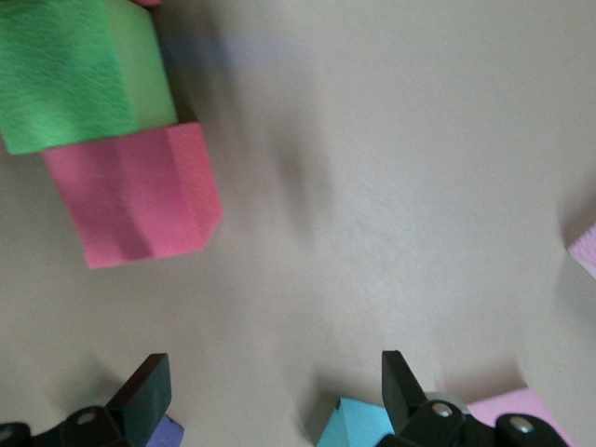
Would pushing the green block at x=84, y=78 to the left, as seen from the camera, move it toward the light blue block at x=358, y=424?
no
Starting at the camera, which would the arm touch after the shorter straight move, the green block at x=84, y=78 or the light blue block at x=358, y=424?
the green block
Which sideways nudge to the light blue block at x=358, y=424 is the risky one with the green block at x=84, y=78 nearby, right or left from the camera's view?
left
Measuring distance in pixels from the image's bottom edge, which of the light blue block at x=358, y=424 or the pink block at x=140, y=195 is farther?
the pink block
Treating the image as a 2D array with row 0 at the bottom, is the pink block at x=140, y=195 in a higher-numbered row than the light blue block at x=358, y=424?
yes
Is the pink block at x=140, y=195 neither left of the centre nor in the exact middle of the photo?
no
